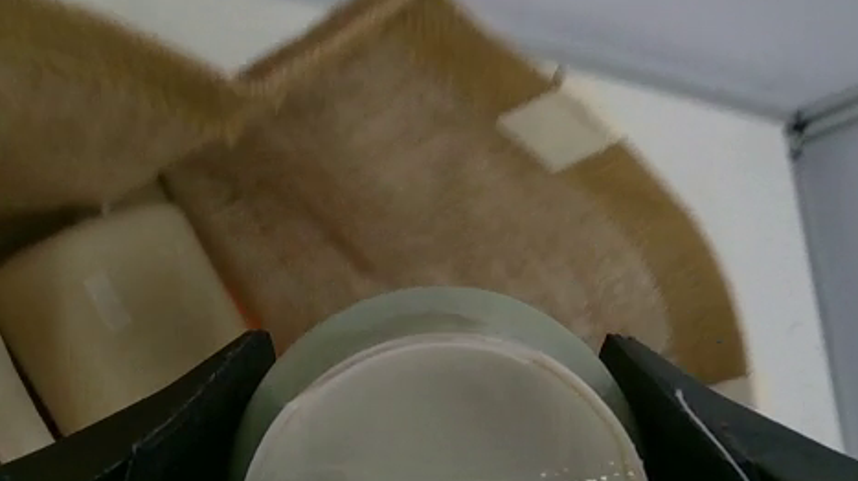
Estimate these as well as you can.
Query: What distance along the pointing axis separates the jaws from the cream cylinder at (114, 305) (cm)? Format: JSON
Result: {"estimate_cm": 7.7}
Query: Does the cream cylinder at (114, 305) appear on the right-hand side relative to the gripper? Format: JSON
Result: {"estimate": false}
